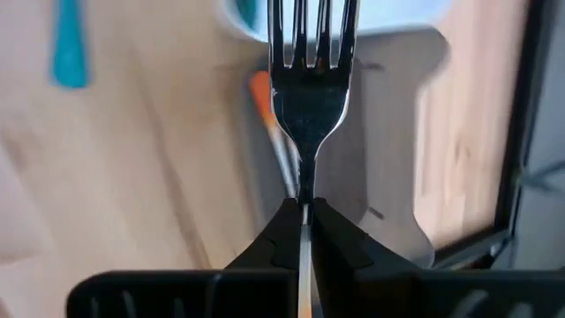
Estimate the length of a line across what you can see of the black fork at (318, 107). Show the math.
Actual span ≈ 2.5 cm
Edges: (273, 107), (346, 107)
Apparent span = 346 - 273 = 73 px
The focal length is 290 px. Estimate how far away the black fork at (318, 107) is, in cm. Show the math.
Depth = focal length × actual span / apparent span = 290 × 2.5 / 73 = 9.9 cm
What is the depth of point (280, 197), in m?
0.26
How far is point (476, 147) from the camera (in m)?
0.34
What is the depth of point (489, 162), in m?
0.36
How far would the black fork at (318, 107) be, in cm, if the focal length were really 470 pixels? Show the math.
Depth = focal length × actual span / apparent span = 470 × 2.5 / 73 = 16.1 cm
